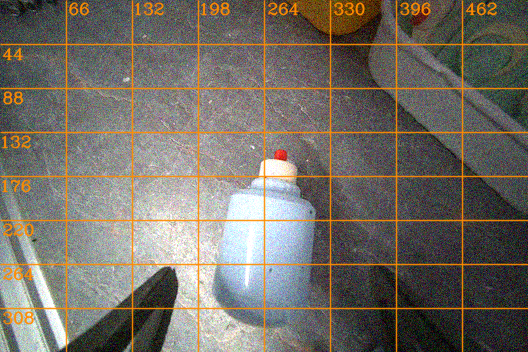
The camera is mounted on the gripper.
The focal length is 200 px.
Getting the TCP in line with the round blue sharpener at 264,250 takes 4 millimetres left and 9 millimetres up.
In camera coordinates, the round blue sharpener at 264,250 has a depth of 101 millimetres.
